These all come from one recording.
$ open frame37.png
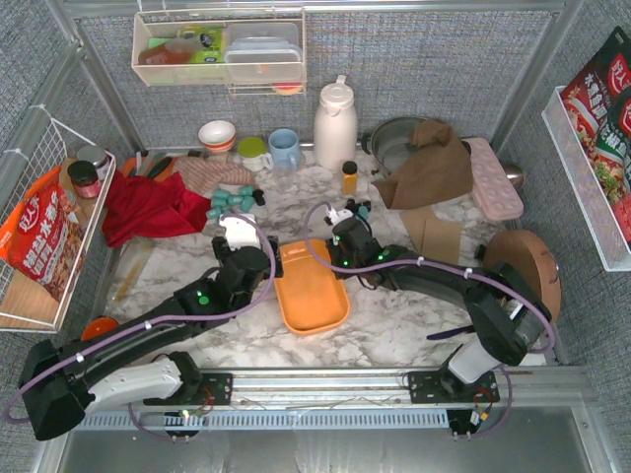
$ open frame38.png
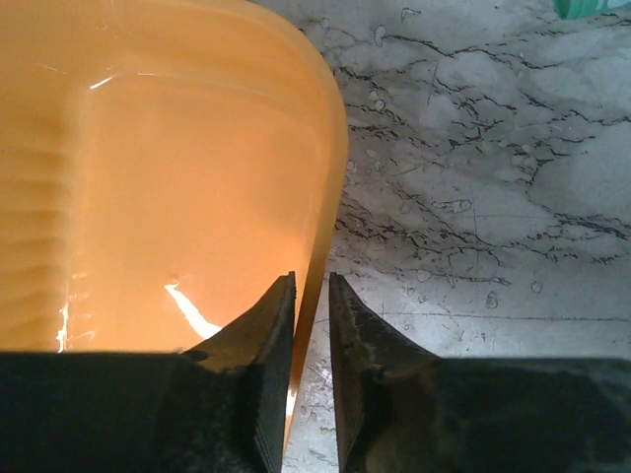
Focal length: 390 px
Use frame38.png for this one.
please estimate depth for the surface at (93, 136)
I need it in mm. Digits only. 205
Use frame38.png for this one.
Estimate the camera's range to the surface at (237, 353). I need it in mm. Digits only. 76
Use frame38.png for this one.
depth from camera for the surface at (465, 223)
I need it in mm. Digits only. 190
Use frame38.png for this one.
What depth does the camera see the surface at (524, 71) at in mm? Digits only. 177
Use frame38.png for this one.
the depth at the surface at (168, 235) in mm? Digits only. 207
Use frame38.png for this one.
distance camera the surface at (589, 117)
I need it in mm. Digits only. 176
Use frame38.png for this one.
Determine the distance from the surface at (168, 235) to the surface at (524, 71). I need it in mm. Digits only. 193
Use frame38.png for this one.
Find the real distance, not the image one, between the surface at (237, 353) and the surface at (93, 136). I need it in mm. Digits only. 182
